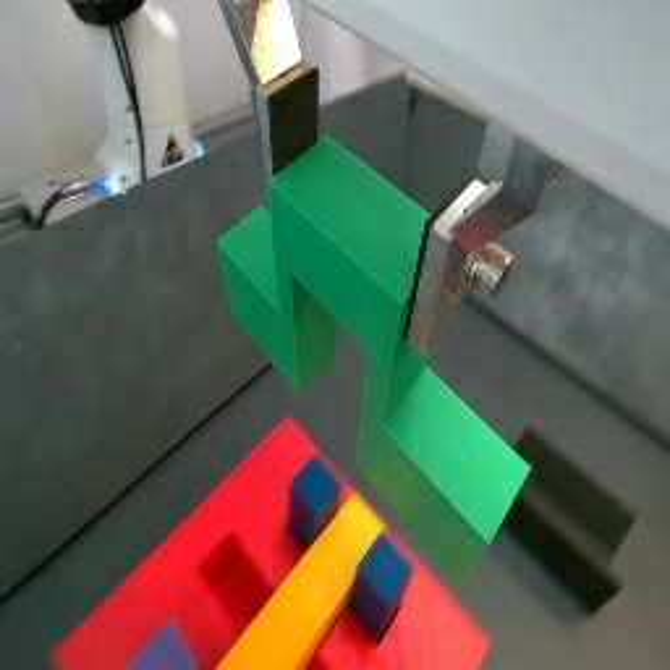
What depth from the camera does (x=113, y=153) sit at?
0.544 meters

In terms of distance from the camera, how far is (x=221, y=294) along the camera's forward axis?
19.14 inches

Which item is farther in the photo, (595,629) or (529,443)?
(529,443)

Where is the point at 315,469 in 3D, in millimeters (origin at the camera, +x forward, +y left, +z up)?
(326, 9, -79)

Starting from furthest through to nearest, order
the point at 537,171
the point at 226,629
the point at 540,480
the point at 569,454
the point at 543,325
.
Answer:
the point at 543,325
the point at 569,454
the point at 540,480
the point at 226,629
the point at 537,171

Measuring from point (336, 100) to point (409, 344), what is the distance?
21.48 inches

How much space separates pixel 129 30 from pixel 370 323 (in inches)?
18.69

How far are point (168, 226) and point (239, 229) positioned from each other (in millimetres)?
259

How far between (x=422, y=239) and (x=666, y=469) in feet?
1.822

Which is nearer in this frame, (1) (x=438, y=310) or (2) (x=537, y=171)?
(2) (x=537, y=171)

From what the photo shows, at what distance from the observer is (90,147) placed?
0.737 meters

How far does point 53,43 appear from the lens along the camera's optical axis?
0.640 meters

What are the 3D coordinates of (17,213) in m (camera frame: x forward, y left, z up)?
(0.663, 0.507, 0.153)

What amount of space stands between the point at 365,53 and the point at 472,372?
20.01 inches

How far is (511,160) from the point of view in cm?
9.3

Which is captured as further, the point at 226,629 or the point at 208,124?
the point at 208,124

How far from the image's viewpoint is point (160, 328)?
1.450 feet

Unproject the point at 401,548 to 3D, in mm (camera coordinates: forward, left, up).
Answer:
(353, -64, -136)

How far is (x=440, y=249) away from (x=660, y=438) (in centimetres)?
57.6

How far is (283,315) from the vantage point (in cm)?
19.9

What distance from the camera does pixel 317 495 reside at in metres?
0.314

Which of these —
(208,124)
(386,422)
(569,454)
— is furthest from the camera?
(208,124)

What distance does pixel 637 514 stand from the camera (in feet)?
1.352
